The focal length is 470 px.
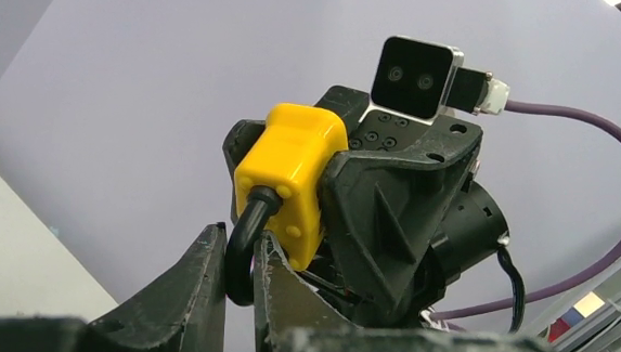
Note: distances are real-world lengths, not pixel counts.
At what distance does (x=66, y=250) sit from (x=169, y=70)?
384mm

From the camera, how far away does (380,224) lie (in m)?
0.177

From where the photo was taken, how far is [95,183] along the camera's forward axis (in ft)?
2.835

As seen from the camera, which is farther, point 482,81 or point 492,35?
point 492,35

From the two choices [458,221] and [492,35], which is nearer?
[458,221]

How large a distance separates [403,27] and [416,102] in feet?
1.809

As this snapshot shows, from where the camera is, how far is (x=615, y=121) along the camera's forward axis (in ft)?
2.470

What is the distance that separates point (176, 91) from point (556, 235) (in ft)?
2.231

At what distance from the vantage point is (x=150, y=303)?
0.082 m

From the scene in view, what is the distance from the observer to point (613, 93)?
749 mm

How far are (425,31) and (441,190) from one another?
2.041 feet

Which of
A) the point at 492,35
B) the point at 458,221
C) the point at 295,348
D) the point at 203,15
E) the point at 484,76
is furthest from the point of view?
the point at 203,15

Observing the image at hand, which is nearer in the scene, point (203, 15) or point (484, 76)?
point (484, 76)

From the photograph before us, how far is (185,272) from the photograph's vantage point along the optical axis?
10.0 centimetres

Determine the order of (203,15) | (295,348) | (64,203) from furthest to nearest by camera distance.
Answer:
1. (64,203)
2. (203,15)
3. (295,348)

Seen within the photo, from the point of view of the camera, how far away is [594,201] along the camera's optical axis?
0.777m

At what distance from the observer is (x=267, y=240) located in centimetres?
12.5

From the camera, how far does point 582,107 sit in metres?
0.755

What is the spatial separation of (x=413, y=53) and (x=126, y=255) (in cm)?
76.6

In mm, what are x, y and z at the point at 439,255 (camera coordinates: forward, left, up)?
(277, -73, -45)

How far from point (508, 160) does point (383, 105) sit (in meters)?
0.584

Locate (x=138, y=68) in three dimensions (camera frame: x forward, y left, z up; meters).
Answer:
(0.831, 0.316, 0.196)

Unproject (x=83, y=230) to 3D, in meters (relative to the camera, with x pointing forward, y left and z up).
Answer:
(0.876, 0.445, -0.106)
